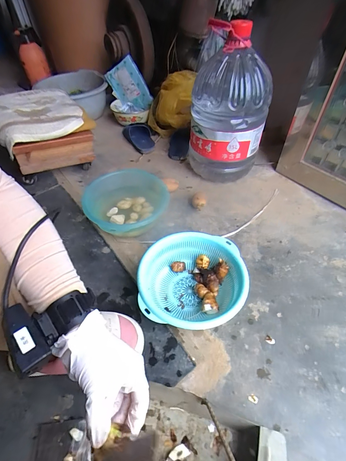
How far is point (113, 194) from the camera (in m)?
0.681
